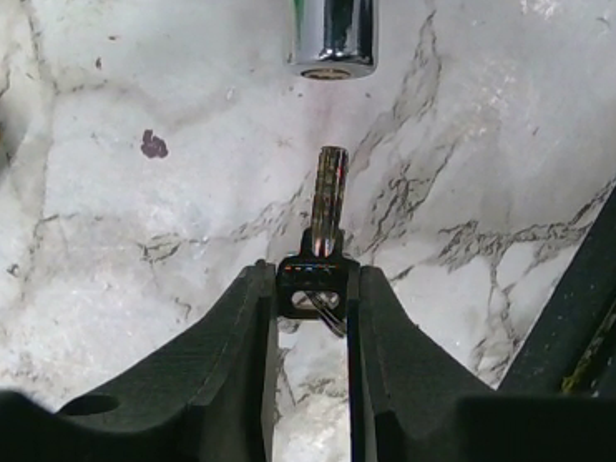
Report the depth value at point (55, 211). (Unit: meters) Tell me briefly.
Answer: The range from the camera to point (55, 211) is 0.21 meters.
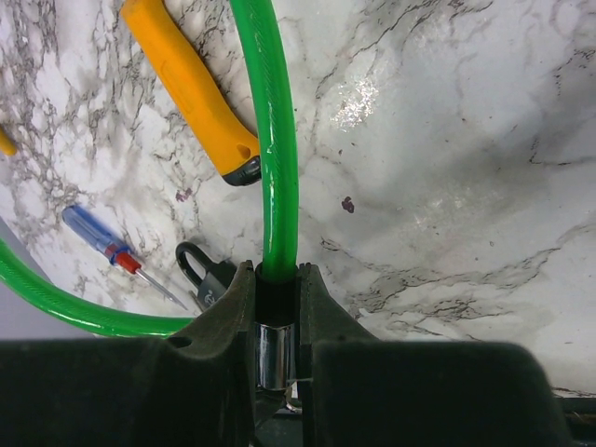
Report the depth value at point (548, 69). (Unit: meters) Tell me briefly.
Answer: The range from the camera to point (548, 69) is 0.13 meters.
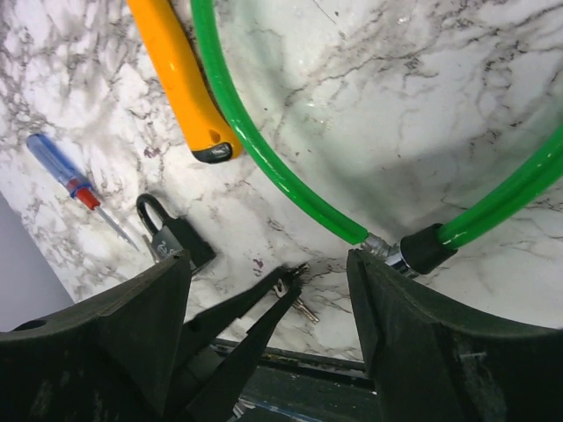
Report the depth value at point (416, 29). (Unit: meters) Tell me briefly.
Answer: The range from the camera to point (416, 29) is 0.14 meters.
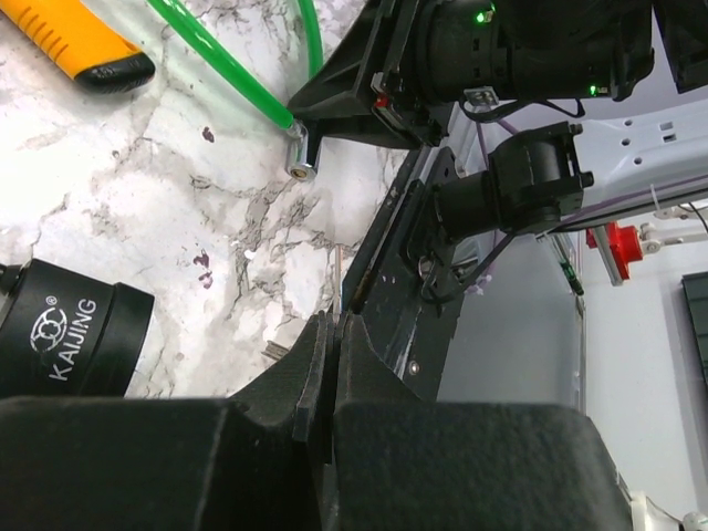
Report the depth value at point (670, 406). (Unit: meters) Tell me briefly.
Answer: The range from the camera to point (670, 406) is 2.08 meters.
